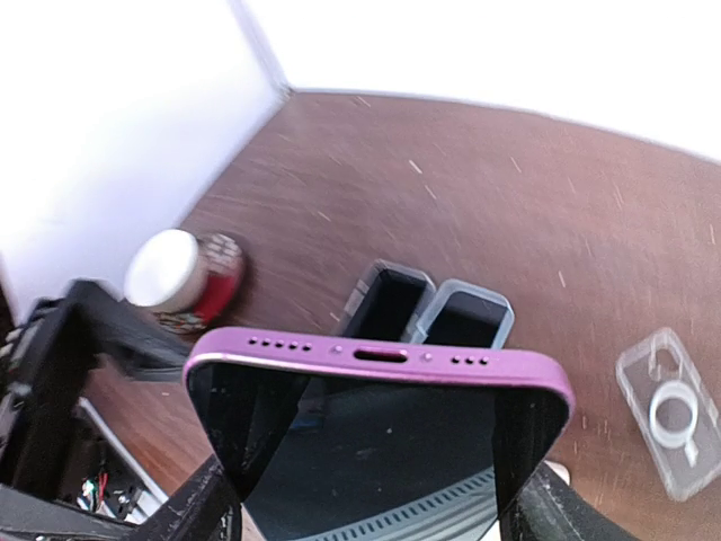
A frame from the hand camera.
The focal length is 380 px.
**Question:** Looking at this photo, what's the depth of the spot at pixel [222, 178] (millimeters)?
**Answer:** Close to 637 millimeters.

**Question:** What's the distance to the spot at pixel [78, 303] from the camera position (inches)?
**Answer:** Estimated at 6.1 inches.

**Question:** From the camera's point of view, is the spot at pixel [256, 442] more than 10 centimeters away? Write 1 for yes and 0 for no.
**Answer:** 0

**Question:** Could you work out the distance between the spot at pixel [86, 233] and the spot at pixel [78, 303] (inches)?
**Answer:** About 18.9 inches apart.

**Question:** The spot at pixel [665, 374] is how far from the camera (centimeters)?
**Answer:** The spot at pixel [665, 374] sits about 28.4 centimeters away.

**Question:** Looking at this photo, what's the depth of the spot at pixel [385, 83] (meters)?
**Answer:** 0.660 meters, roughly.

